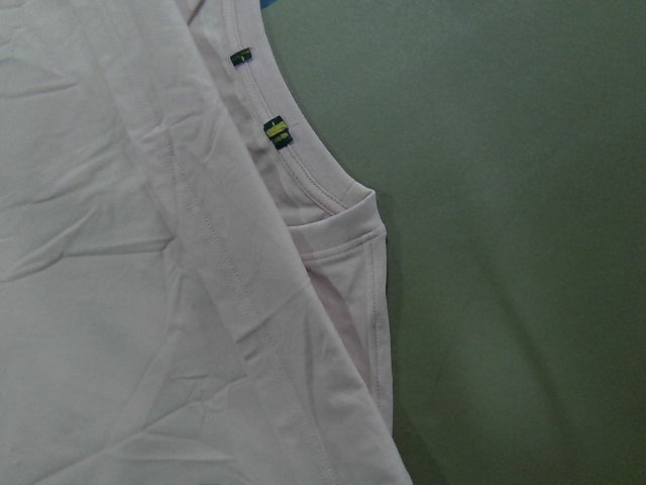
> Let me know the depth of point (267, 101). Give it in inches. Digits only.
10.5
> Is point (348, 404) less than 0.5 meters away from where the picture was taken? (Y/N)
Y.
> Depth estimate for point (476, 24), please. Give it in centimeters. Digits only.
25.0
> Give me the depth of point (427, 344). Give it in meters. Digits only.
0.248
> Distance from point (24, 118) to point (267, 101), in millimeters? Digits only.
160
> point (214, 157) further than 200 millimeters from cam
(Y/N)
Y.
